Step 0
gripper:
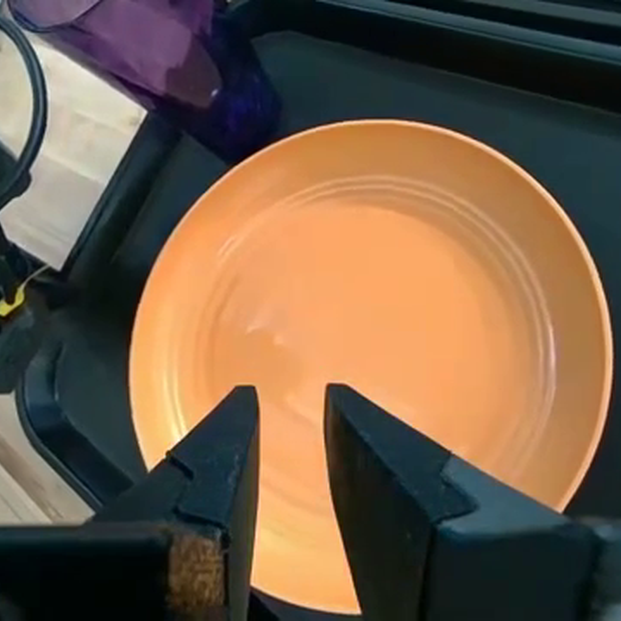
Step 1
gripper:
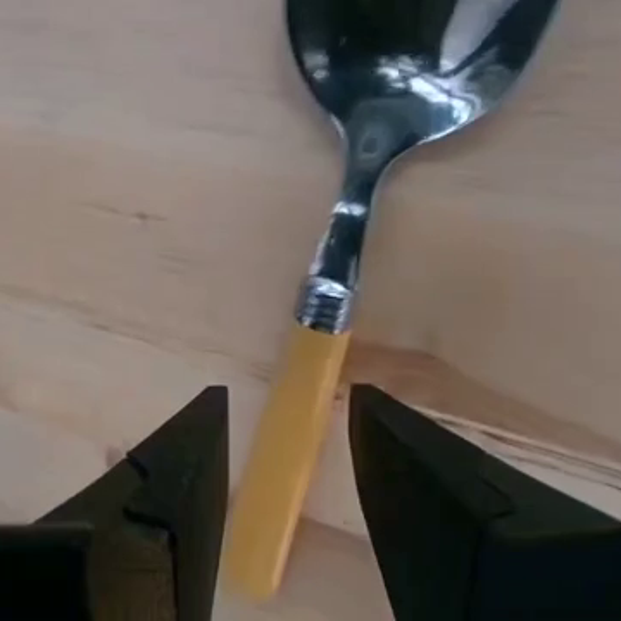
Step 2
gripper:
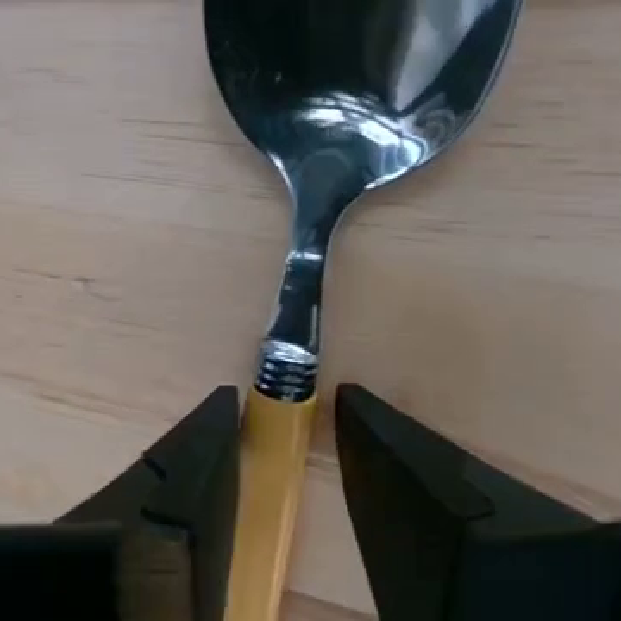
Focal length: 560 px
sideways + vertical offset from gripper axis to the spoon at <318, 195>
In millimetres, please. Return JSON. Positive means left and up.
{"left_mm": -2, "up_mm": 41}
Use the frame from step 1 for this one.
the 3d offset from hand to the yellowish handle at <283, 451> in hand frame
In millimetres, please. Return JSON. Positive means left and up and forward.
{"left_mm": 1, "up_mm": -24, "forward_mm": 20}
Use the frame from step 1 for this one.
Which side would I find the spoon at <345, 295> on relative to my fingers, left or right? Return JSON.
{"result": "right"}
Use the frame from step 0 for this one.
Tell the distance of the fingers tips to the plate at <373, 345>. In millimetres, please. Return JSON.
{"result_mm": 212}
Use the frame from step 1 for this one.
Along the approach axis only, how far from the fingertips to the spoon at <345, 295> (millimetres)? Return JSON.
{"result_mm": 15}
